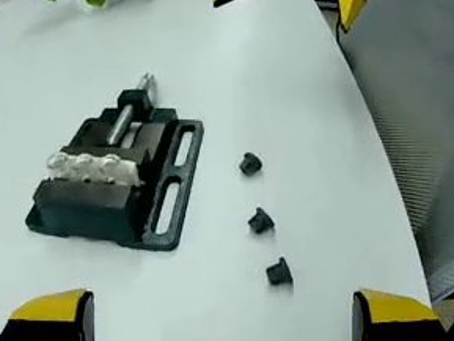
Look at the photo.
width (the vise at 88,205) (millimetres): 113
